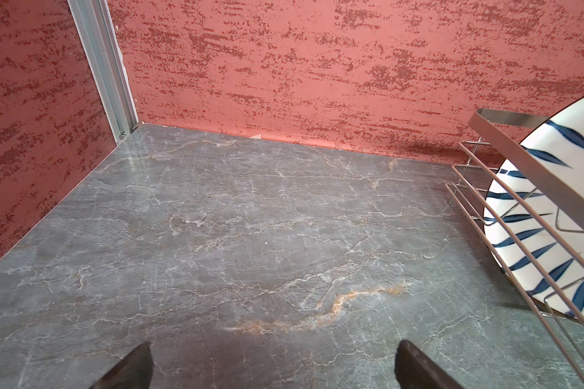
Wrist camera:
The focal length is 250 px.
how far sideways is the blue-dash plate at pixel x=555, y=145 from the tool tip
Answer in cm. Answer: right: 29.0 centimetres
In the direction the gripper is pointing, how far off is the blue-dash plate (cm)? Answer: about 18.6 centimetres
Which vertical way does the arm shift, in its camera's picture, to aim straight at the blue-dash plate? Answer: up
